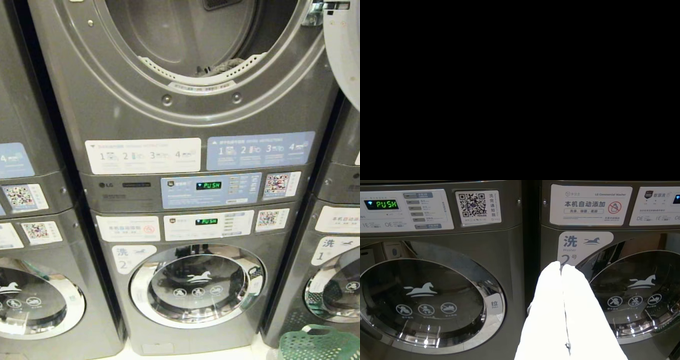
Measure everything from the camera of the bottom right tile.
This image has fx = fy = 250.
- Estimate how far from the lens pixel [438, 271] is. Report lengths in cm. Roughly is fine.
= 78
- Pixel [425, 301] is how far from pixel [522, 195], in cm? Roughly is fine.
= 48
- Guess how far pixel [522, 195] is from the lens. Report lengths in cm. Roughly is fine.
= 66
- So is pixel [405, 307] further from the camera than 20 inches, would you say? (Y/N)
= Y
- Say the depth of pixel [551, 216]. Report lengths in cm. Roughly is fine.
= 66
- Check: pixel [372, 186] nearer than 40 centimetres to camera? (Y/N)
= N
